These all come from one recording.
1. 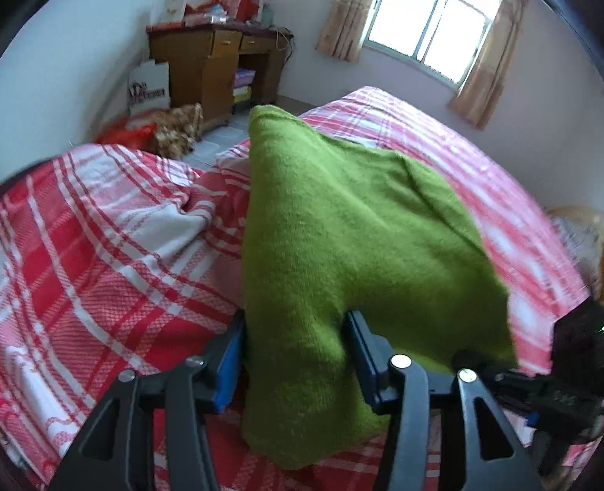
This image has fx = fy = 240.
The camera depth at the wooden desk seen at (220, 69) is 1.055 m.
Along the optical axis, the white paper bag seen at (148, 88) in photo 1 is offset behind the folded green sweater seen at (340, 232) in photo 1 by 0.864 m.
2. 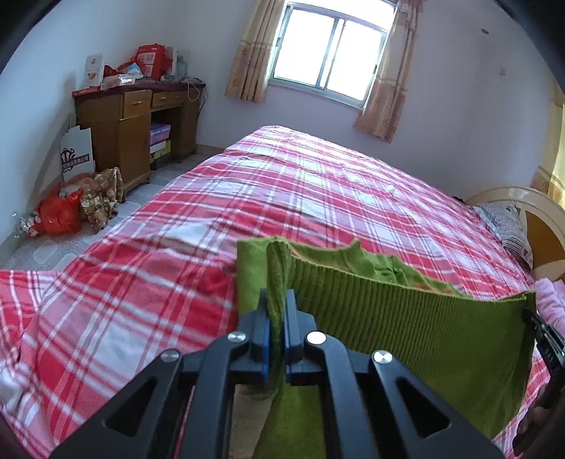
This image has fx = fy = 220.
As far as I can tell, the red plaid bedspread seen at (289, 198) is 0.397 m from the camera.
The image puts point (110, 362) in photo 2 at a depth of 0.116 m.
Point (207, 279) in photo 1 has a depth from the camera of 0.126 m.
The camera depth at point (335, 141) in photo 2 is 1.834 m.
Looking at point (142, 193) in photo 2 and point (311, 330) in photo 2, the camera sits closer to point (311, 330) in photo 2.
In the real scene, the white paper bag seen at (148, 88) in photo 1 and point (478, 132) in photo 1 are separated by 2.571 m, point to point.
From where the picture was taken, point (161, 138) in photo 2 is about 1.401 m away.
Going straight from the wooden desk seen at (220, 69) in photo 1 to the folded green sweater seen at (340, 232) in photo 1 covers 1.475 m.
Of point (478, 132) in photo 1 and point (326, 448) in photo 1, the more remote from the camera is point (478, 132) in photo 1.
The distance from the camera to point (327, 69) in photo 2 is 1.491 m.
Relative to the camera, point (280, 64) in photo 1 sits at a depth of 1.633 m.
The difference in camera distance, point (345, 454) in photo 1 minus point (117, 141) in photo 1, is -0.755 m.
